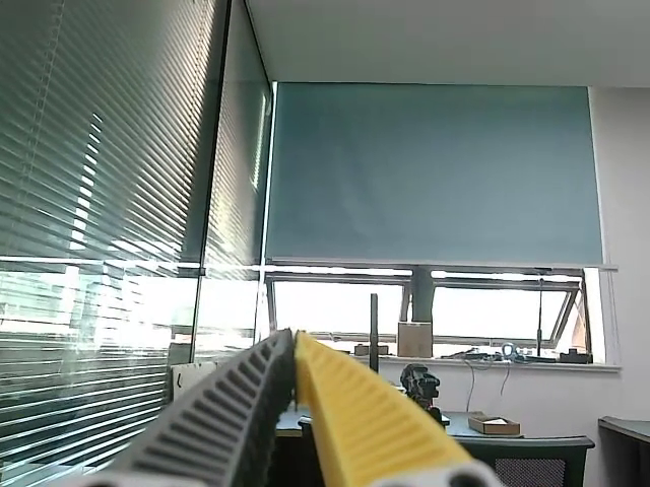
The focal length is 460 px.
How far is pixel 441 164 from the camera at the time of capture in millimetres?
2087

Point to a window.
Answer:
[437, 309]

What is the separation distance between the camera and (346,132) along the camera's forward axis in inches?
83.98

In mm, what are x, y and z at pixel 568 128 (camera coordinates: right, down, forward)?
(1099, -531, 2098)

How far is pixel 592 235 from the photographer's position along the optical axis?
6.750ft

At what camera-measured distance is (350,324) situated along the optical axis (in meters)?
2.20

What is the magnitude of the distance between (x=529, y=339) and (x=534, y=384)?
0.660 ft

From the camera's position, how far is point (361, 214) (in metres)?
2.10

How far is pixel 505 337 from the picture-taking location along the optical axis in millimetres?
2170

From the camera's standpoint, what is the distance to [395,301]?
7.173 feet

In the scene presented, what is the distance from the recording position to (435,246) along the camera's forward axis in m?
2.07

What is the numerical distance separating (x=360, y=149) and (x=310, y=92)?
1.186 feet

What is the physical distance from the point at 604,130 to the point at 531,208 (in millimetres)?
574

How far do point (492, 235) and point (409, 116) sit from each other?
0.66 metres

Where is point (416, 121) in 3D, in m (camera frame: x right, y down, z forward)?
(0.414, -0.569, 2.110)
